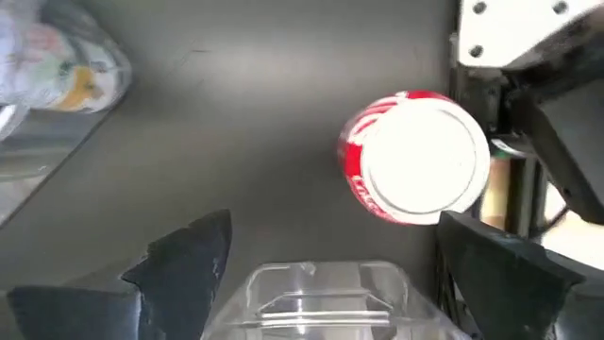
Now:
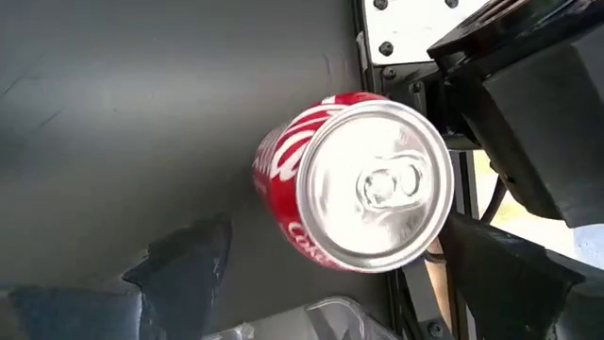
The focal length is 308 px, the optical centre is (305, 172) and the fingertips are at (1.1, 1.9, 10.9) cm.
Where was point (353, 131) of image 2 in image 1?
[415, 123]
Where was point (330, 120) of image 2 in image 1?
[397, 111]
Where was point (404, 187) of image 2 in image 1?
[449, 175]
